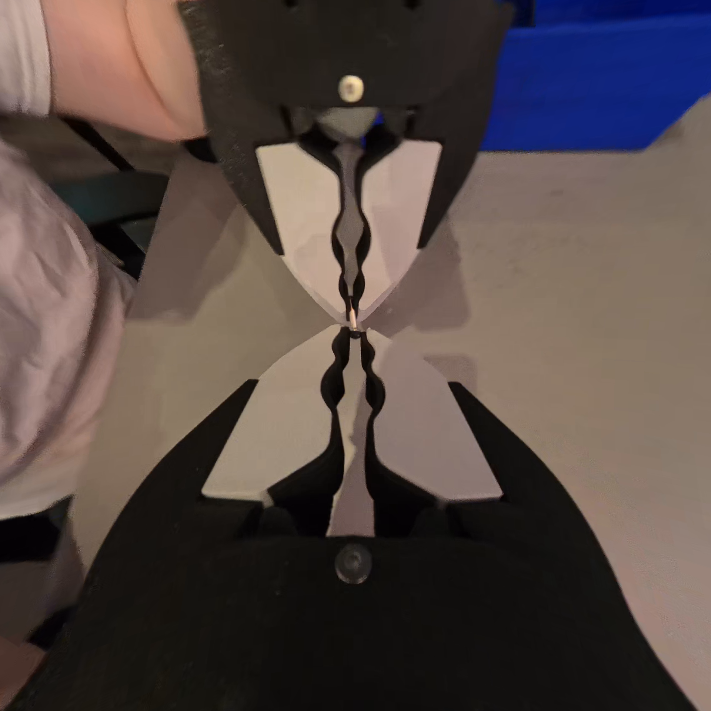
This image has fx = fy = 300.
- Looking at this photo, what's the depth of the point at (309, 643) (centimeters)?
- 4.1 centimeters
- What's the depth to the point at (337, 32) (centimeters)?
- 7.8 centimeters
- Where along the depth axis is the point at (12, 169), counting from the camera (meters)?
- 0.260 meters
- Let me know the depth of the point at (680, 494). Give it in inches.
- 8.4 inches
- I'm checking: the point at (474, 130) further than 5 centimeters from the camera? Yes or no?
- yes
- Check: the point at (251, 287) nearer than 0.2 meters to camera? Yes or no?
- no
